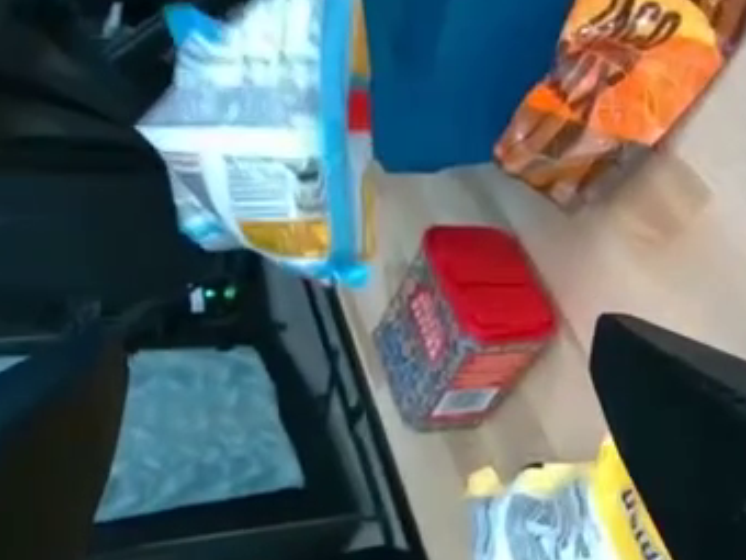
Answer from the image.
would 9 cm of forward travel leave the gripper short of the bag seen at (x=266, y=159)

Yes

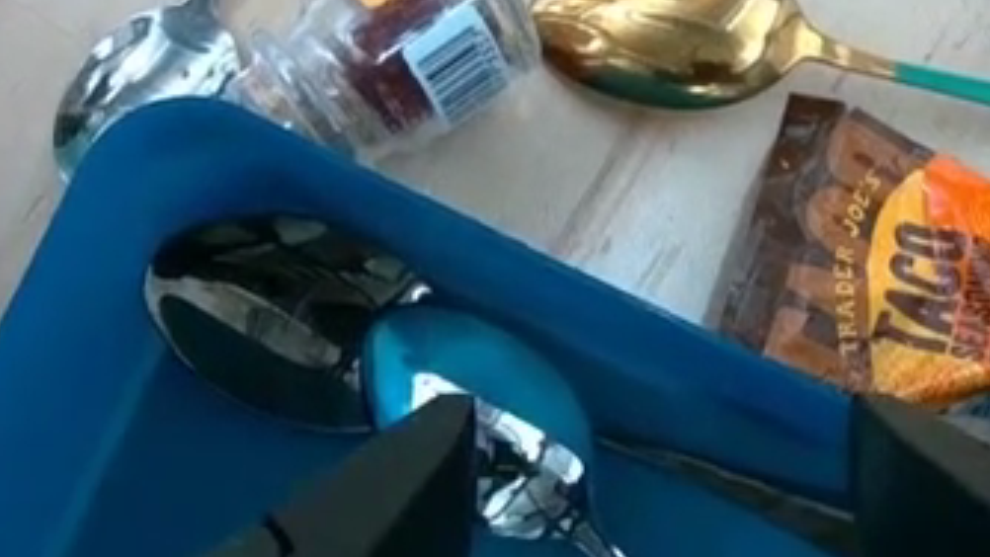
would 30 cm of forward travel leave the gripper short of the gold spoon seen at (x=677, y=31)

No

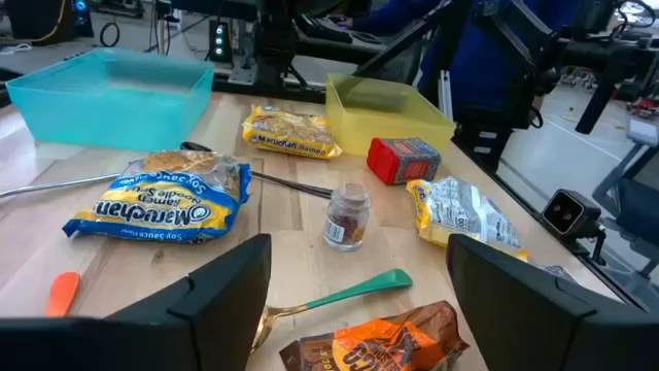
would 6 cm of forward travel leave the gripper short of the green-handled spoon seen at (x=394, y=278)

Yes

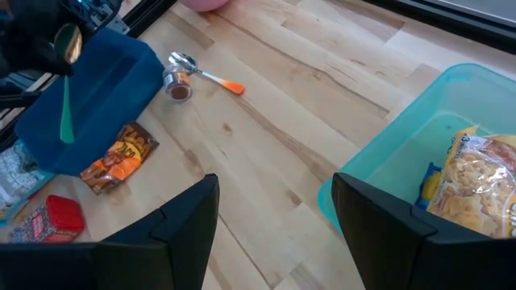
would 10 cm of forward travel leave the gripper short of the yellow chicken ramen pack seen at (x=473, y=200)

No

